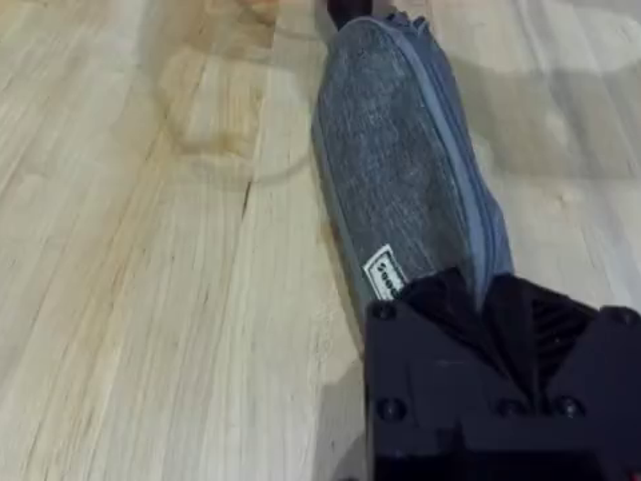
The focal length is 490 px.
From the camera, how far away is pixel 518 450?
8.4 cm

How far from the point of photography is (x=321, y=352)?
252mm

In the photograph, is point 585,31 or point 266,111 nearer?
point 266,111

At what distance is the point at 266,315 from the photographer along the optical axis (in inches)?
10.33

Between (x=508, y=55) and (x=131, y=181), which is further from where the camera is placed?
(x=508, y=55)

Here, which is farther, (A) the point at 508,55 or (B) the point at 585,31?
(B) the point at 585,31

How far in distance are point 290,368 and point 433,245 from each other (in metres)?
0.10

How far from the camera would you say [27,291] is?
0.26 m

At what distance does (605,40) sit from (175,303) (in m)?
0.45

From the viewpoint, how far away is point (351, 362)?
9.85 inches

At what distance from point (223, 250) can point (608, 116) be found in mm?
320

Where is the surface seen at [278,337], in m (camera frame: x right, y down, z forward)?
(-0.022, 0.051, 0.256)

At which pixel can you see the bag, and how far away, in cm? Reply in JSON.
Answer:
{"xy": [399, 161], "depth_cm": 22.7}

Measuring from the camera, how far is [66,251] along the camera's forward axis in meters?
0.28

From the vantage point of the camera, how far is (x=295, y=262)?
282 millimetres

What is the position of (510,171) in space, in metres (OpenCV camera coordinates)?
(0.134, -0.048, 0.335)

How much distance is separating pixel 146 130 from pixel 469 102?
237mm

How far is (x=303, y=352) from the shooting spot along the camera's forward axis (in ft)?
0.83
